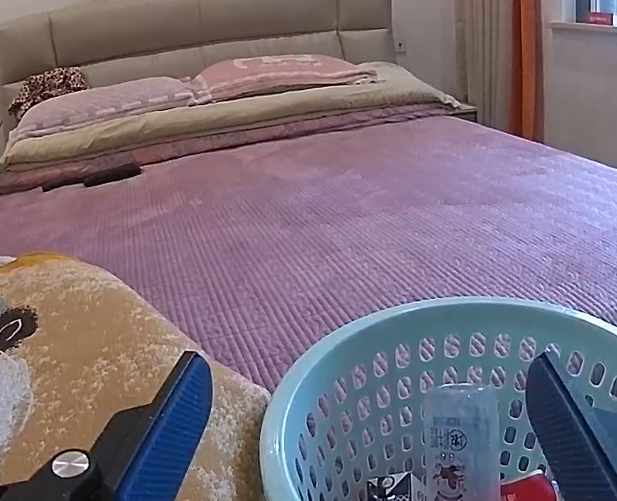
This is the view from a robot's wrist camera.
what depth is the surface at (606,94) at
About 178.7 centimeters.
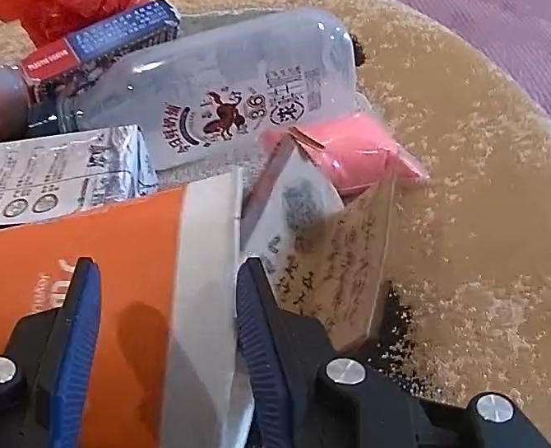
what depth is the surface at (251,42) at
About 22.1 centimeters.
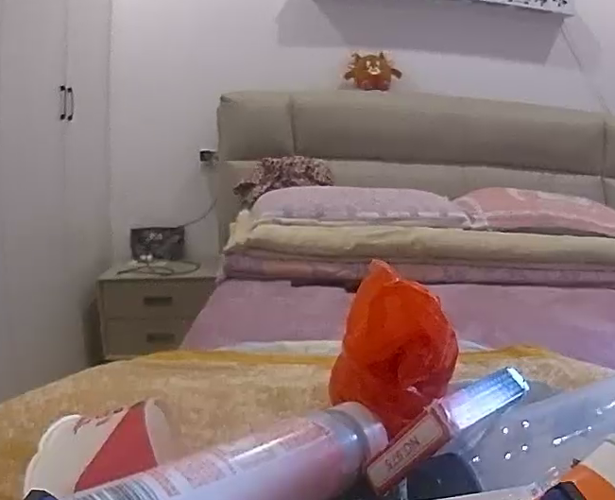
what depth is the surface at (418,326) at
About 26.4 centimeters.
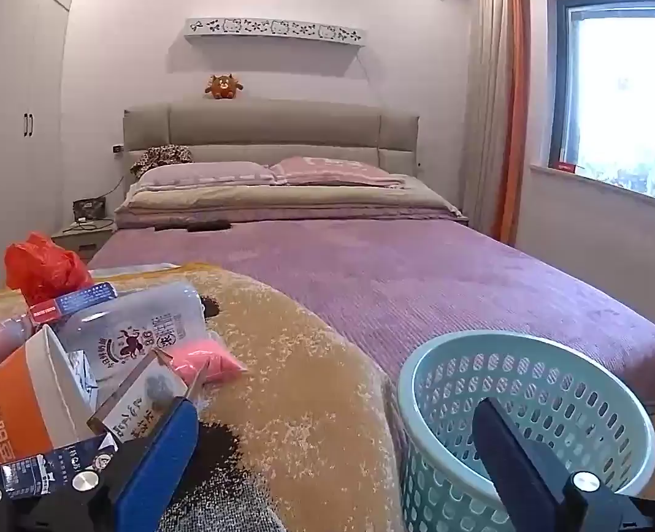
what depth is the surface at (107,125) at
About 200.9 centimeters.
